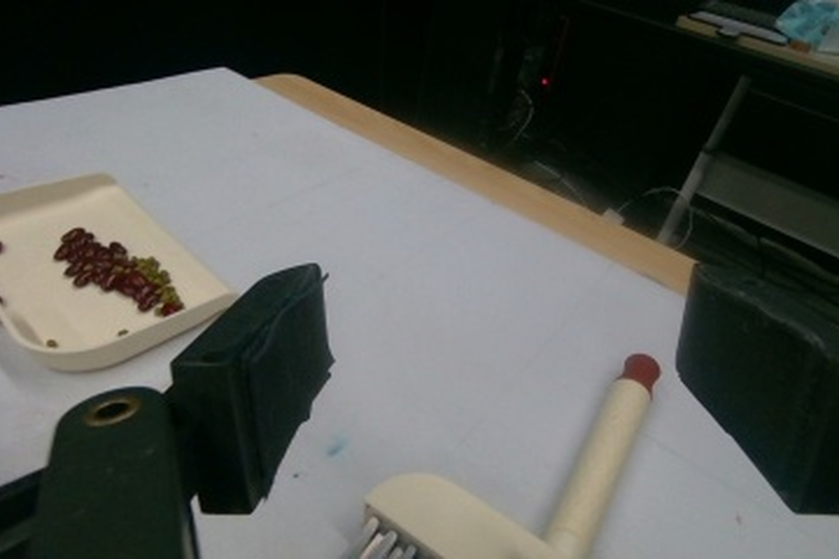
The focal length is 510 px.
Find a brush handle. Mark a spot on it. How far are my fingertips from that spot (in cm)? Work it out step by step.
Where the fingertips would meet: at (503, 308), depth ~ 11.2 cm
Brush handle: at (581, 508), depth ~ 23.0 cm
Forward = object depth - fingertip depth = 23.0 - 11.2 = 11.8 cm
Right of the fingertips ~ 4.5 cm
Down from the fingertips ~ 9.8 cm
Total distance = sqrt(forward**2 + right**2 + down**2) = sqrt(11.8**2 + 4.5**2 + 9.8**2) = 16.0 cm
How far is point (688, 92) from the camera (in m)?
1.530
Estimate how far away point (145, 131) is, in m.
0.459
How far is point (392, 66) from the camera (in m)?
1.476
